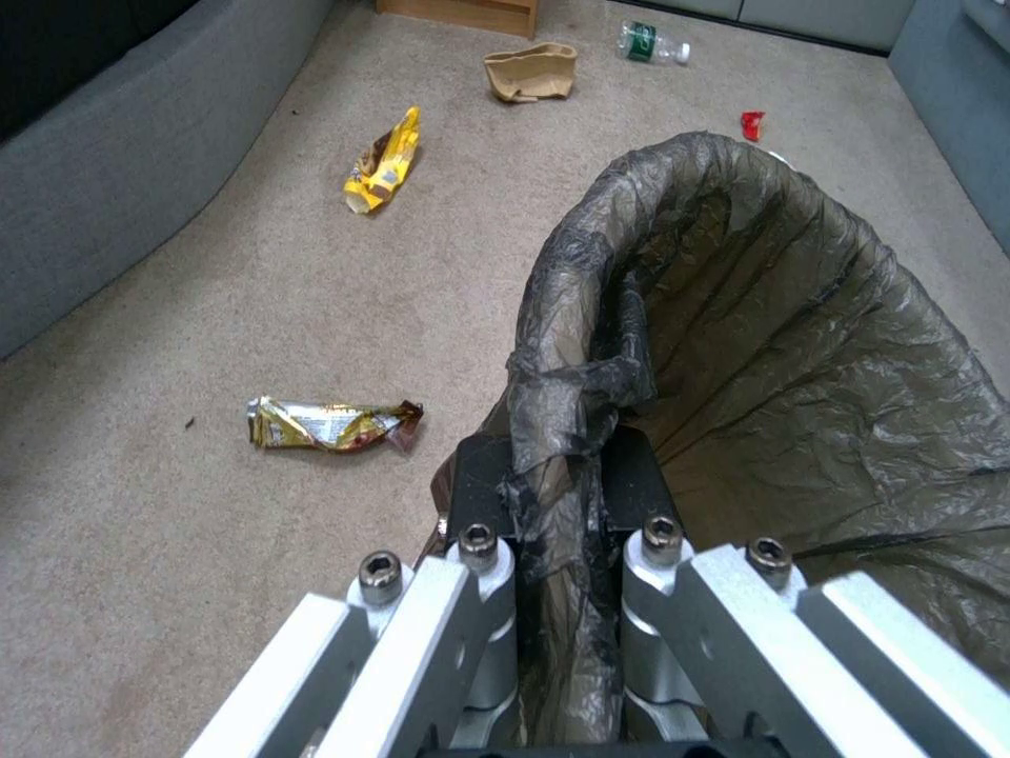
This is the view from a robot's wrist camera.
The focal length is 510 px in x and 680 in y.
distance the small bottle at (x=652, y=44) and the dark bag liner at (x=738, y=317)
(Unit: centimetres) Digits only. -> 115.5
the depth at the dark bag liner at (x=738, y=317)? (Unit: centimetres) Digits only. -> 20.2
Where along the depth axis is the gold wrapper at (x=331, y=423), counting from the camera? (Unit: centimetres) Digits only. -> 56.3
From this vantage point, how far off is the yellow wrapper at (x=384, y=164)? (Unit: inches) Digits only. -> 32.8
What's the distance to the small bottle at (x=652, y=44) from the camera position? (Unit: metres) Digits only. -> 1.177
